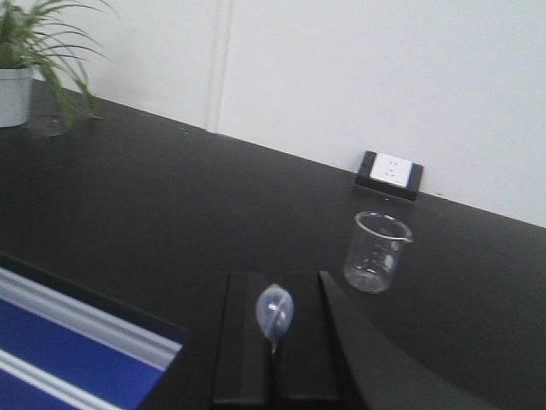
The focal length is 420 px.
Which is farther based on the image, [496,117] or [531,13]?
[496,117]

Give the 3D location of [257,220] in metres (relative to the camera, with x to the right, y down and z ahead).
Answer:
(-0.028, 0.051, 0.758)

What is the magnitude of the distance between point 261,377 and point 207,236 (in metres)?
0.61

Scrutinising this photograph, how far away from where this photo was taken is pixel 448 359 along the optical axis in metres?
0.51

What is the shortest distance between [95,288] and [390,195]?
2.309 ft

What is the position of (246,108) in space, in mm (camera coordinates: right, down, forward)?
(-73, -231, 1156)

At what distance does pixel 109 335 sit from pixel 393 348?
53.4 centimetres

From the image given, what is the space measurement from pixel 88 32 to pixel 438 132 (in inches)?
39.78

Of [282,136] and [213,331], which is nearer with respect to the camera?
[213,331]

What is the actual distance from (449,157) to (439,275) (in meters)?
0.43

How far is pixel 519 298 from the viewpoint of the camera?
2.216 ft

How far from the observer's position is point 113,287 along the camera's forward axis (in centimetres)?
53.3

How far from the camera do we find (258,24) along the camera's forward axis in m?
1.07

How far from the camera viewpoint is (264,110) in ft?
3.74

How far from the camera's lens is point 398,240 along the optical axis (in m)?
0.56

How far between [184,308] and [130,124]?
73.5cm

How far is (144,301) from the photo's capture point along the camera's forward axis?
1.706 feet

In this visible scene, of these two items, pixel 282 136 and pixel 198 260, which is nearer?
pixel 198 260

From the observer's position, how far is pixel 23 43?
867 millimetres

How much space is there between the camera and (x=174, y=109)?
1.22 meters

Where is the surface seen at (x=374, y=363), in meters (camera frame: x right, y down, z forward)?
(0.019, 0.031, 0.077)

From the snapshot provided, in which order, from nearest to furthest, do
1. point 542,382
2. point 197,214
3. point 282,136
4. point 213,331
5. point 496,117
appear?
point 213,331 → point 542,382 → point 197,214 → point 496,117 → point 282,136

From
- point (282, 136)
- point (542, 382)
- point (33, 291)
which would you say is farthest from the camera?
point (282, 136)
